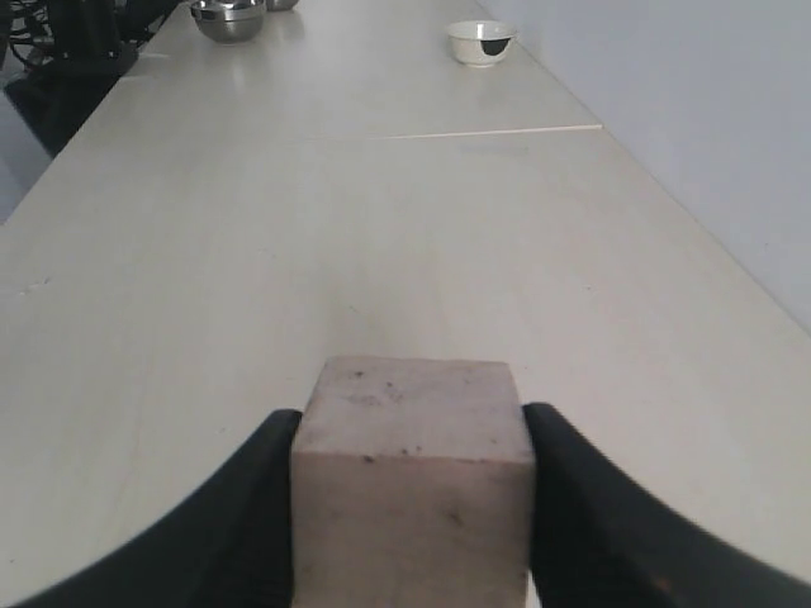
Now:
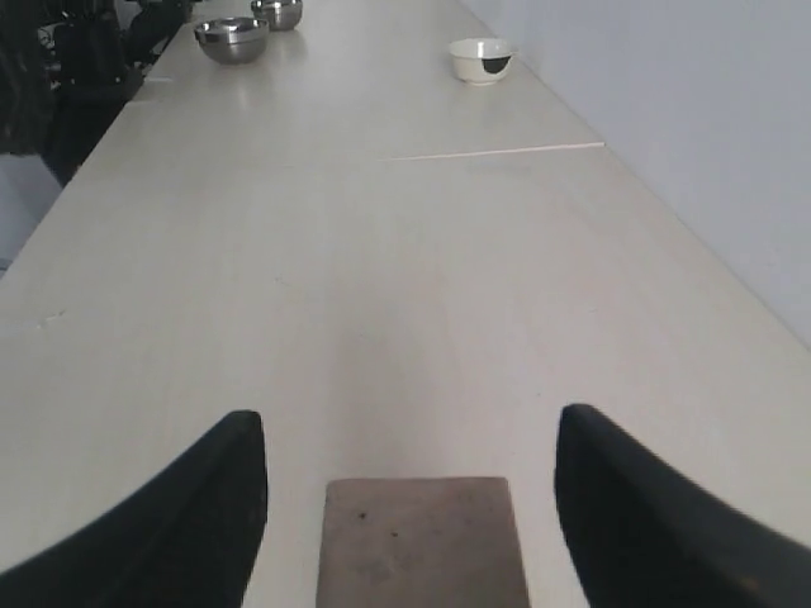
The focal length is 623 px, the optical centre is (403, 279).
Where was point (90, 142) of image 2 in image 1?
[82, 117]
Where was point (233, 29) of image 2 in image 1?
[230, 7]
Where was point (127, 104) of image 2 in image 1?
[120, 79]
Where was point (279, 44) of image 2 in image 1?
[276, 24]
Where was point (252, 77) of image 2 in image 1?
[248, 55]
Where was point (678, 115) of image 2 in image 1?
[677, 95]
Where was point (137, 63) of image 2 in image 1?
[133, 41]
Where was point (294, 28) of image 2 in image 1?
[292, 8]
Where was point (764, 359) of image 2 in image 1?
[758, 338]
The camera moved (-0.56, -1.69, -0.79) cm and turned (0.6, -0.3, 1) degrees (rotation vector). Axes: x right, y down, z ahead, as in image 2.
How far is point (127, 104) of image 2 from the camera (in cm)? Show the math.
Match in image 1: (120, 79)
Lens distortion: small
Without the rotation = (120, 79) rotated by (-0.6, 0.3, -1) degrees = (121, 92)
Parallax in y = 92 - 104 = -12 px
Pixels from centre = 92 - 279 = -187 px
Depth = (focal length * move down - pixels from centre * move ahead) / parallax = (623 * (-1.69) - (-187) * (-0.79)) / (-12) = (-1052.87 - 147.73) / (-12) = -1200.6 / (-12) = 100.0 cm
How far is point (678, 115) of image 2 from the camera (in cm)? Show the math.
Match in image 1: (677, 95)
Lens distortion: small
Without the rotation = (677, 95) rotated by (-0.6, 0.3, -1) degrees = (677, 97)
Parallax in y = 97 - 115 = -18 px
Pixels from centre = 97 - 279 = -182 px
Depth = (focal length * move down - pixels from centre * move ahead) / parallax = (623 * (-1.69) - (-182) * (-0.79)) / (-18) = (-1052.87 - 143.78) / (-18) = -1196.65 / (-18) = 66.5 cm
